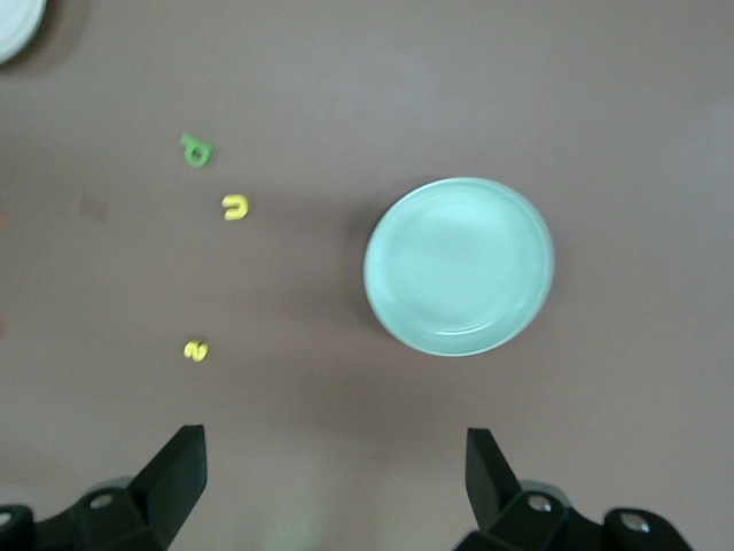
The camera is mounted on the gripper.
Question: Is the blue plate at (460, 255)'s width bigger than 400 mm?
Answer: No

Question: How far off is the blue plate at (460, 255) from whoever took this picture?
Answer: Along the camera's viewing axis, the blue plate at (460, 255) is 489 mm out.

